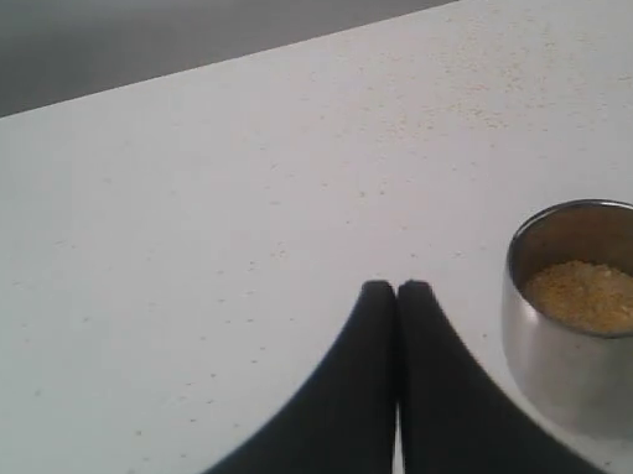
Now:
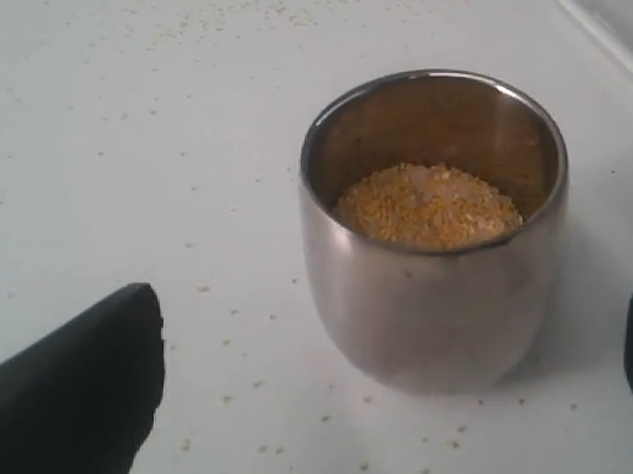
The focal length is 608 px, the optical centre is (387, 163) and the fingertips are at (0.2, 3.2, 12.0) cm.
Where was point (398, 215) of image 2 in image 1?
[569, 300]
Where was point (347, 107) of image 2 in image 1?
[539, 222]
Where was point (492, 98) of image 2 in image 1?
out of view
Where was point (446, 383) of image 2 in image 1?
[598, 426]
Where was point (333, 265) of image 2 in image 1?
[522, 332]
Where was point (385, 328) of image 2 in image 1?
[557, 380]
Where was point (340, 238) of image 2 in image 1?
[530, 314]
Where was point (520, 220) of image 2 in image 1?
out of view
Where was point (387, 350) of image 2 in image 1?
[557, 396]
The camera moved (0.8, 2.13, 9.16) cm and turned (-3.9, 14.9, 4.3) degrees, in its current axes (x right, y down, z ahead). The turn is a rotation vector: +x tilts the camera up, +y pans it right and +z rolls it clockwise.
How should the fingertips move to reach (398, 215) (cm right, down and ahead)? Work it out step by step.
Match in image 1: (569, 300)
Lens distortion: small
Corrected for the turn = (569, 300) rotated by (3.9, -14.9, -4.3) degrees = (412, 245)
Parallax in y = 245 - 215 = 30 px
Pixels from centre = 245 - 163 = 82 px
Depth = (focal length × move down - pixels from centre × move ahead) / parallax = (608 × 2.13 - 82 × 9.16) / 30 = (1295.04 - 751.12) / 30 = 543.92 / 30 = 18.1 cm
Right of the camera = (x - centre x) × depth / focal length = (398 - 387) × 18.1 / 608 = 0.3 cm
Down from the camera = (y - centre y) × depth / focal length = (215 - 163) × 18.1 / 608 = 1.5 cm
Offset = (right, down, depth) - fingertips = (0.3, 1.5, 18.1) - (0.2, 3.2, 12.0) = (0.1, -1.7, 6.1) cm
Between the fingers? no
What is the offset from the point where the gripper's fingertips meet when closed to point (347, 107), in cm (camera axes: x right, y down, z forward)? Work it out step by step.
Match in image 1: (539, 222)
Lens distortion: small
Corrected for the turn = (539, 222) rotated by (3.9, -14.9, -4.3) degrees = (380, 174)
Parallax in y = 174 - 107 = 67 px
Pixels from centre = 174 - 163 = 11 px
Depth = (focal length × move down - pixels from centre × move ahead) / parallax = (608 × 2.13 - 11 × 9.16) / 67 = (1295.04 - 100.76) / 67 = 1194.28 / 67 = 17.8 cm
Right of the camera = (x - centre x) × depth / focal length = (347 - 387) × 17.8 / 608 = -1.2 cm
Down from the camera = (y - centre y) × depth / focal length = (107 - 163) × 17.8 / 608 = -1.6 cm
Offset = (right, down, depth) - fingertips = (-1.2, -1.6, 17.8) - (0.2, 3.2, 12.0) = (-1.4, -4.8, 5.8) cm
Between the fingers? no
